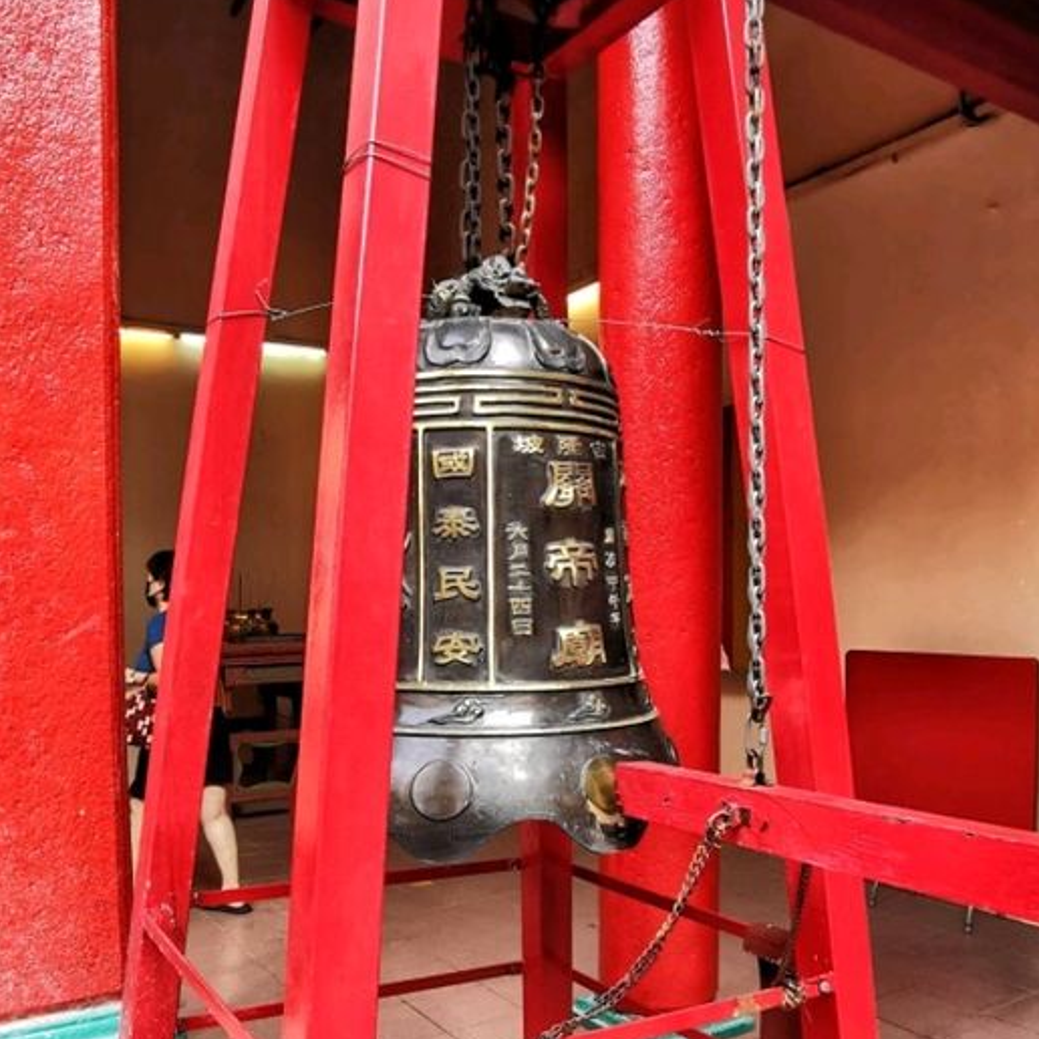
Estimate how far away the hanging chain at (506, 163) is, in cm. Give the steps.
Opposite edges: (503, 68), (506, 259)
True size: about 36.2 cm
Size in pixels = sqrt((506 - 503)^2 + (259 - 68)^2) = 191 px
Focal length: about 1130 px
Depth = focal length * true size / size in pixels = 1130 * 36.2 / 191 = 214.2 cm
